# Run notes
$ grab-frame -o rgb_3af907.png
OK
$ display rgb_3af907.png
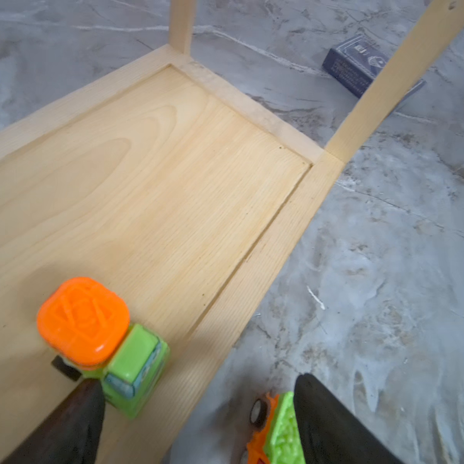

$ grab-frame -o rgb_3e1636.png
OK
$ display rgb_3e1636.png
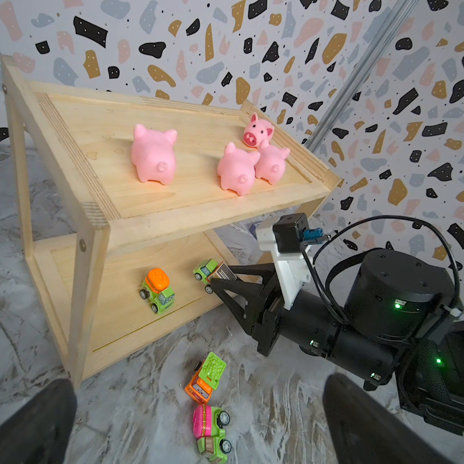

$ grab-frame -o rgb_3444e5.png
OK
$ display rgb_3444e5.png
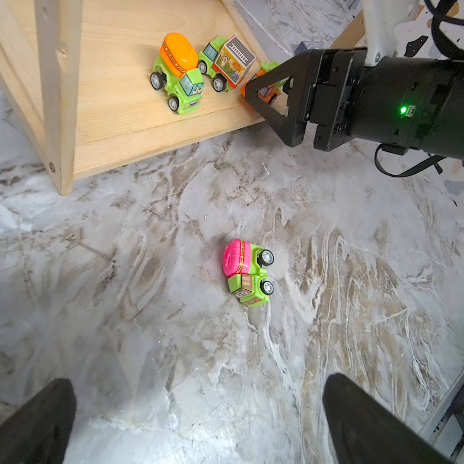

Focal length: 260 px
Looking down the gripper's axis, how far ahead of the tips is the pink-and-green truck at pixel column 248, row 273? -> 0.115 m
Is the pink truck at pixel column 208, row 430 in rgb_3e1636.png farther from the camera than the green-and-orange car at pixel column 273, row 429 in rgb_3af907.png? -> yep
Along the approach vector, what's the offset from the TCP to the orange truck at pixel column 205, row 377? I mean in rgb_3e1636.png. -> 0.143 m
